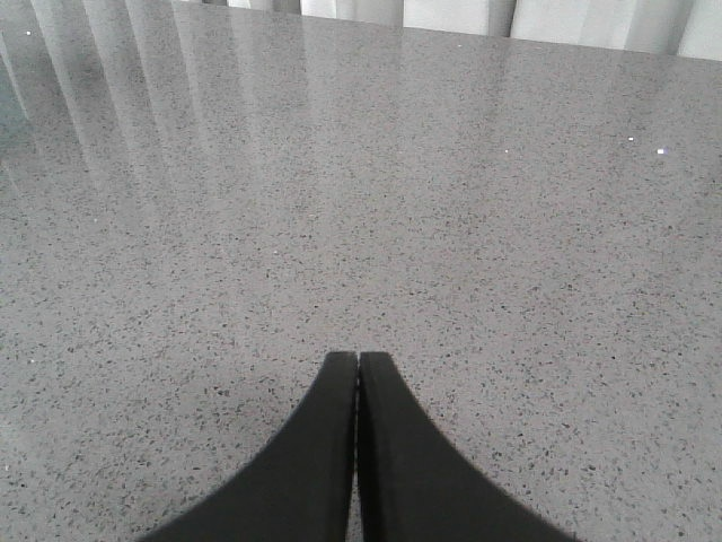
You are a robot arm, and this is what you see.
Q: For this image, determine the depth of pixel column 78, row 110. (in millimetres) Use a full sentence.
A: Along the camera's viewing axis, pixel column 78, row 110 is 554 millimetres out.
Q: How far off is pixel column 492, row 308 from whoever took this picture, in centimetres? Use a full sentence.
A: Seen from the camera, pixel column 492, row 308 lies at a depth of 36.1 centimetres.
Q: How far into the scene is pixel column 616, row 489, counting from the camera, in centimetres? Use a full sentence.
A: Pixel column 616, row 489 lies at roughly 27.5 centimetres from the camera.
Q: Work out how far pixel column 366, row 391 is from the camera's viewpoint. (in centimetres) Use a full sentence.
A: From the viewpoint of this photo, pixel column 366, row 391 is 9.5 centimetres away.
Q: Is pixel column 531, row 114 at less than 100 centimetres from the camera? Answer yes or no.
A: Yes
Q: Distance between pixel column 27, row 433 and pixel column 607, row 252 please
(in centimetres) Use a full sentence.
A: The 3D distance between pixel column 27, row 433 and pixel column 607, row 252 comes to 38.1 centimetres.
